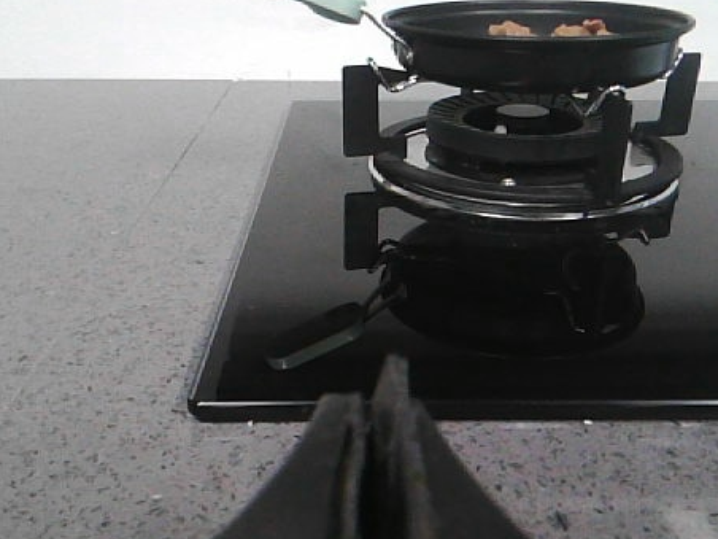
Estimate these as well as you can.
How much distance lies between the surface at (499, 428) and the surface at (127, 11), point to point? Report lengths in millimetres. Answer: About 577 mm.
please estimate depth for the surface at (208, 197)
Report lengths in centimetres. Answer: About 43.6 cm from the camera.
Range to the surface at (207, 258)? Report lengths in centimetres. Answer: 36.4 cm.
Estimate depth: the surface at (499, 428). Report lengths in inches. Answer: Maybe 9.6 in.
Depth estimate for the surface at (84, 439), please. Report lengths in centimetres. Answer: Somewhere near 24.2 cm.
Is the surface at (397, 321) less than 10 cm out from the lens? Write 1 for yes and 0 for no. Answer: 0
